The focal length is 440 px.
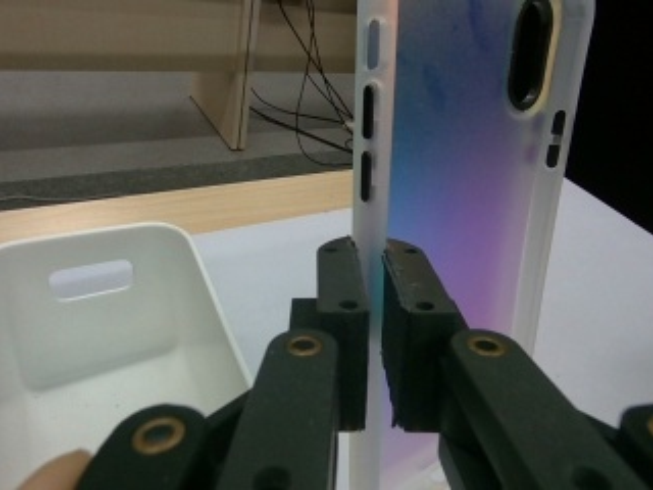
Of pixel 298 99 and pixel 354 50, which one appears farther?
pixel 298 99

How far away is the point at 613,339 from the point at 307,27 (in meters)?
1.555

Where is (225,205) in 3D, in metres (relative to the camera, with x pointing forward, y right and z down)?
(0.455, -0.103, -0.041)

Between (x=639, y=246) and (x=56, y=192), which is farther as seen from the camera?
(x=56, y=192)

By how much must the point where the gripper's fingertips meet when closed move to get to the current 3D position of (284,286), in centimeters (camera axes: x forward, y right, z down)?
(24.0, -4.4, 2.6)

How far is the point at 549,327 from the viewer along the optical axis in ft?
1.254

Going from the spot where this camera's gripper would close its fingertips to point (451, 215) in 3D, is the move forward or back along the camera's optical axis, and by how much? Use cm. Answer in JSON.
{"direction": "forward", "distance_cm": 5.1}

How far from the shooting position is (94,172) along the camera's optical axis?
154.6 cm

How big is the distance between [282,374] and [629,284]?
20.26 inches

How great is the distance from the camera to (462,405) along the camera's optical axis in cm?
6.5

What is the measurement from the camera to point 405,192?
5.97 inches

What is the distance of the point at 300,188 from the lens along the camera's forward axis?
0.509 meters

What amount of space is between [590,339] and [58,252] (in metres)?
0.406

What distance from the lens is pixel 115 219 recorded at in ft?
1.330

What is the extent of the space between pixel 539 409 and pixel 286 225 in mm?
368

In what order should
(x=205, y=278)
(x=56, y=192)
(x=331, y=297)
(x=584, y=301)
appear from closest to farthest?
1. (x=331, y=297)
2. (x=205, y=278)
3. (x=584, y=301)
4. (x=56, y=192)

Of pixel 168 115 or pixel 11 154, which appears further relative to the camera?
pixel 168 115

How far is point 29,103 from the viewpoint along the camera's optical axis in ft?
5.949

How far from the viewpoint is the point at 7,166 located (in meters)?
1.474

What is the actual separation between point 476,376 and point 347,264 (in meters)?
0.041

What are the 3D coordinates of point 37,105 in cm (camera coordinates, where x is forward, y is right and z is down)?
(181.9, -118.9, -57.6)

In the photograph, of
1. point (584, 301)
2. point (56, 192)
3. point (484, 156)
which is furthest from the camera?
point (56, 192)

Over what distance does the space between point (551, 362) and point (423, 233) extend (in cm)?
25.8

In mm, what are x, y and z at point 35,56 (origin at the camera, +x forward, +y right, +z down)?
(1304, -858, -557)

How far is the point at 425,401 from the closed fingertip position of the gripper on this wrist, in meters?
0.041

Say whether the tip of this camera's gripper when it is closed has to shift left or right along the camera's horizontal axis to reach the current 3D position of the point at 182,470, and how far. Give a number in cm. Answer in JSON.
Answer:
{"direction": "left", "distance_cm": 2.7}

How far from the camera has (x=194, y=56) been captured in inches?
60.29
